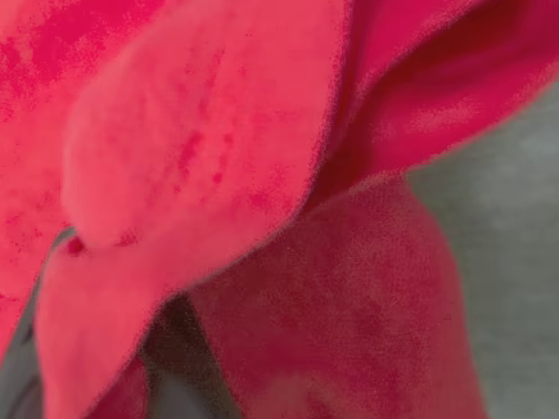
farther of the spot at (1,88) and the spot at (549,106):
spot at (1,88)
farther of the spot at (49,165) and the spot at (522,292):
spot at (49,165)
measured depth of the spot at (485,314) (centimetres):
14.5
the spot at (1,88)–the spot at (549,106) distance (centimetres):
13.1
